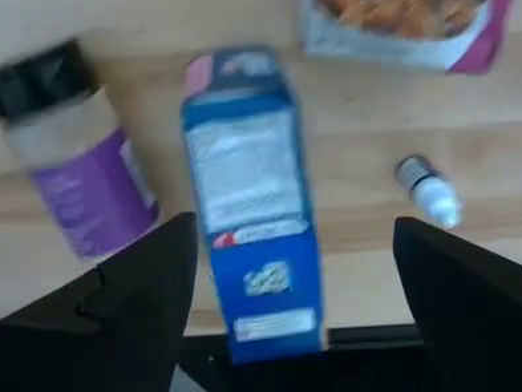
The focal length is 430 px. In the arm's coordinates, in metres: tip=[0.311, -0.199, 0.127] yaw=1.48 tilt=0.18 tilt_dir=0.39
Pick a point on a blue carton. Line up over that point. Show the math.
Blue carton: at (247, 219)
Going straight down, the gripper lands at: (276, 151)
Error right in the picture ≈ -0.011 m
Error up in the picture ≈ -0.027 m
Picture right, in the arm's axes = (cos(yaw), sin(yaw)) = (cos(1.48), sin(1.48)) = (0.091, 0.996)
Picture up, in the arm's axes = (-sin(yaw), cos(yaw)) = (-0.996, 0.091)
Move = error right × picture right + error up × picture up = -0.011 × (0.091, 0.996) + (-0.027) × (-0.996, 0.091) = (0.026, -0.013) m
Target = tip + move = (0.311, -0.199) + (0.026, -0.013) = (0.337, -0.212) m
Length of the move = √(0.026² + (-0.013)²) = 0.029 m
Lined up to begin with (within 0.02 m)? 0.029 ≥ 0.02, so no
